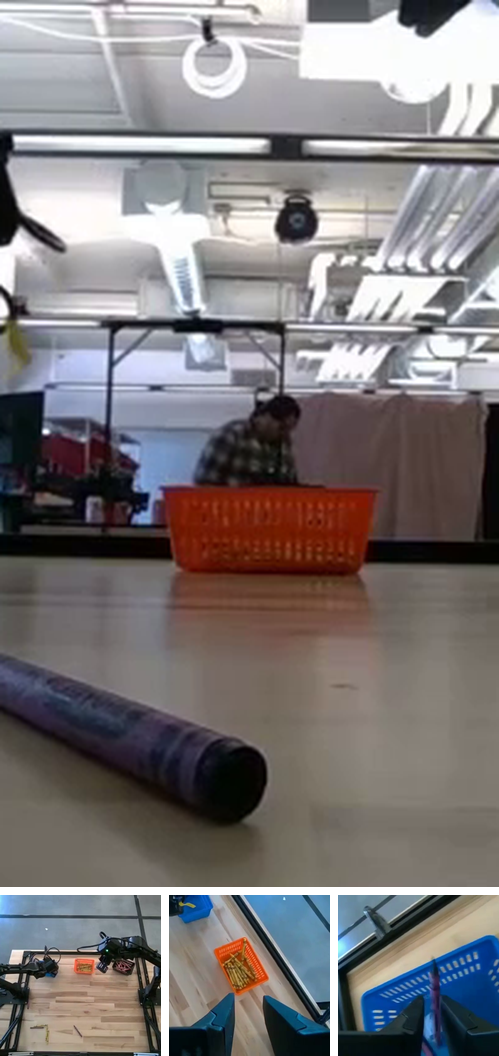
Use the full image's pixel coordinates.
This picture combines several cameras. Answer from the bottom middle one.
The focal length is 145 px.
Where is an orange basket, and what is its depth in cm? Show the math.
Location: (260, 968)
Edge pixels: (224, 973), (257, 956)
Span in pixels = √((257 − 224)² + (973 − 956)²) = 37 px
Actual span ≈ 11.8 cm
Distance = focal length × actual span ÷ span in pixels = 145 × 11.8 ÷ 37 = 46.2 cm
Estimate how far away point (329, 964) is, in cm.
159.6
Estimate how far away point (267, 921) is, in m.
1.602
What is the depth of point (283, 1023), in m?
0.071
